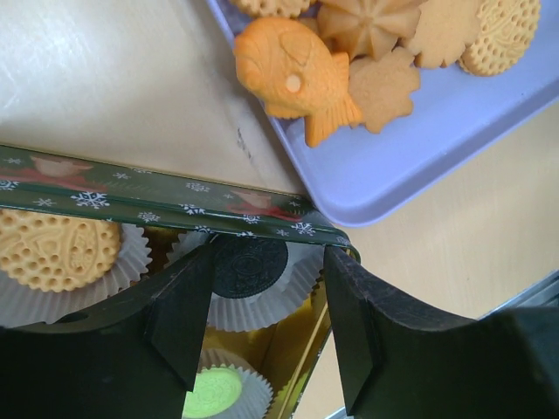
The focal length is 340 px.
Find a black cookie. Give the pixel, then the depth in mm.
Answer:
[249,266], 163 mm

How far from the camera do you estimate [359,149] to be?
0.624 feet

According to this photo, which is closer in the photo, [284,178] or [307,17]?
[307,17]

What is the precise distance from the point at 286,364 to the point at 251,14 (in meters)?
0.175

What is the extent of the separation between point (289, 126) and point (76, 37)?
0.094 meters

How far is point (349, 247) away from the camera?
0.152 metres

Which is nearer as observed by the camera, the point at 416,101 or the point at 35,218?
the point at 35,218

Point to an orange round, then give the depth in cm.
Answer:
[52,249], 13.2 cm

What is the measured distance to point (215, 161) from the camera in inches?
6.58

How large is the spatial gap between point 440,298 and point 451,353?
10.32 inches

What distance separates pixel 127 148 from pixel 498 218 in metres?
0.260

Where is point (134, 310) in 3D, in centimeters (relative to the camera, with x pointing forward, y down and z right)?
(7.9, 2.2, -3.4)

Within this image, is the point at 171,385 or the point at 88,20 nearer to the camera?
the point at 171,385

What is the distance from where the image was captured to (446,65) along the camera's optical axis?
0.167m

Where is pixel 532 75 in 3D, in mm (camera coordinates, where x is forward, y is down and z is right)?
(206, -85, 153)

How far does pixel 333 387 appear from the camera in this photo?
278 millimetres

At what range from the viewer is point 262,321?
174mm

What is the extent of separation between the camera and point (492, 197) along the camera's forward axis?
0.247 m

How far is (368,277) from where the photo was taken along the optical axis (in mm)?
103
